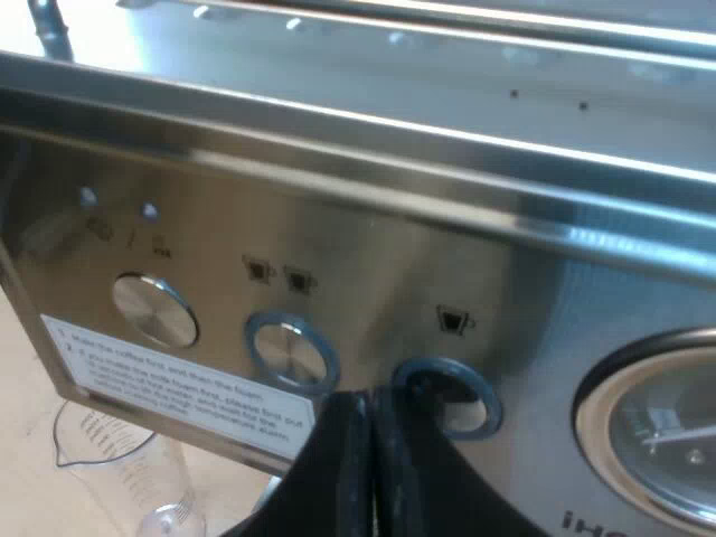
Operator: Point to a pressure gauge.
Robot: [661, 420]
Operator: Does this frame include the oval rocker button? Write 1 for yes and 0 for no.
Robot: 0
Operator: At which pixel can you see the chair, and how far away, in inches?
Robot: This photo doesn't show any chair.
